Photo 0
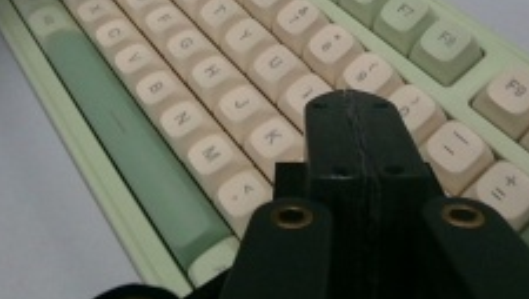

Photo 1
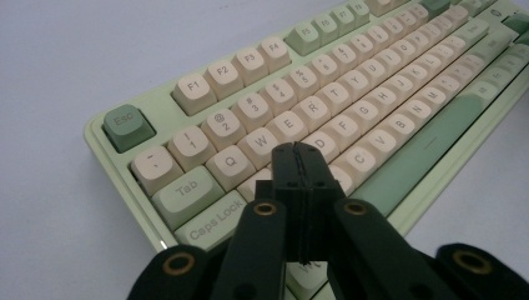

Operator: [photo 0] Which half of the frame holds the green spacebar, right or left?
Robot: Left
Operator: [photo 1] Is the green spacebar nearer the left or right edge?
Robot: Right
